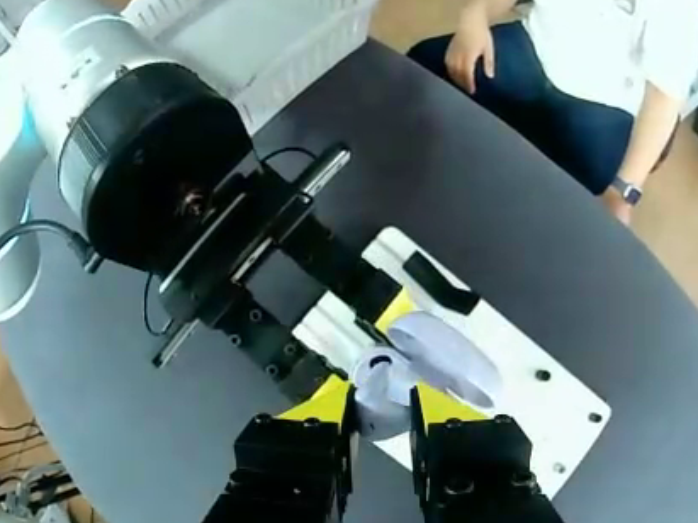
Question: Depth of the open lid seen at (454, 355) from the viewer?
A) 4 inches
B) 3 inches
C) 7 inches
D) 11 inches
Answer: A

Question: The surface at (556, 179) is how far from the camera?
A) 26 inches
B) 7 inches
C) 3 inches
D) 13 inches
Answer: D

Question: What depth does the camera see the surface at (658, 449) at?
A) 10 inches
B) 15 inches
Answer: A

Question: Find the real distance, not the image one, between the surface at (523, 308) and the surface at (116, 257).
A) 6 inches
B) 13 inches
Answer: B

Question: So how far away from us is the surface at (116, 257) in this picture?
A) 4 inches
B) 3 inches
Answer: A

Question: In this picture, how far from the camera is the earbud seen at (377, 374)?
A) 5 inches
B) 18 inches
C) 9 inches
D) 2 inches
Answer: A

